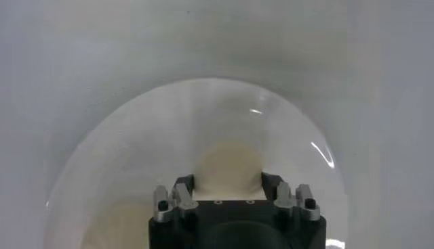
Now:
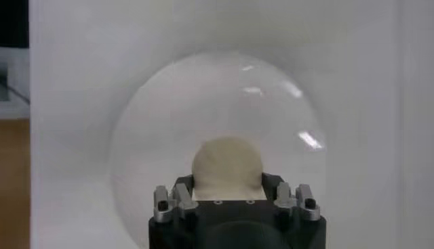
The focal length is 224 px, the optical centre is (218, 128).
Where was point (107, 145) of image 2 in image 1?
[48, 203]
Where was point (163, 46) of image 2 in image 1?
[132, 65]
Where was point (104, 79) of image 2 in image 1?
[46, 112]
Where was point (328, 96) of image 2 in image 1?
[350, 131]
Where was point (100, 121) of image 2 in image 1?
[38, 170]
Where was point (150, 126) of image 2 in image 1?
[108, 179]
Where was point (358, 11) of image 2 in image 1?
[393, 21]
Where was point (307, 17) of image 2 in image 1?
[328, 27]
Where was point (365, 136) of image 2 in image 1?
[394, 181]
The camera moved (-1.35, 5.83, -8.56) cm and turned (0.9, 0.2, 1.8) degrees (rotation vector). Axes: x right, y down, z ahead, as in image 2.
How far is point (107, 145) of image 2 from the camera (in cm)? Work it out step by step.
Match in image 1: (48, 203)
Lens distortion: small
Without the rotation = (48, 203) rotated by (-0.9, -0.2, -1.8) degrees = (48, 213)
Disparity in y = 213 − 145 = 68 px
Pixels from centre = 213 − 128 = 85 px
Depth = (focal length × move down − pixels from centre × move ahead) ÷ disparity = (224 × 5.83 − 85 × (-8.56)) ÷ 68 = (1305.92 − (-727.6)) ÷ 68 = 2033.52 ÷ 68 = 29.9 cm
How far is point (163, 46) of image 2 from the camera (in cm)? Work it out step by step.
Match in image 1: (132, 65)
Lens distortion: small
Without the rotation = (132, 65) rotated by (-0.9, -0.2, -1.8) degrees = (130, 71)
Disparity in x = 130 − 163 = -33 px
Pixels from centre = 130 − 218 = -88 px
Depth = (focal length × move right − pixels from centre × move ahead) ÷ disparity = (224 × (-1.35) − (-88) × (-8.56)) ÷ (-33) = (-302.4 − 753.28) ÷ (-33) = -1055.68 ÷ (-33) = 32.0 cm
